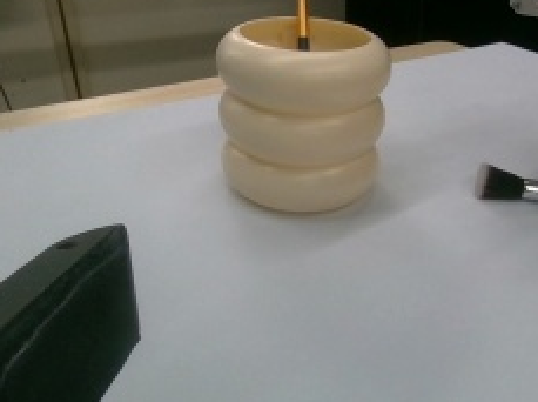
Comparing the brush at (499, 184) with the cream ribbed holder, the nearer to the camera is the cream ribbed holder.
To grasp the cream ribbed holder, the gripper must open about 97 mm.
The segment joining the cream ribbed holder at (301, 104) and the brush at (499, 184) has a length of 150 mm.
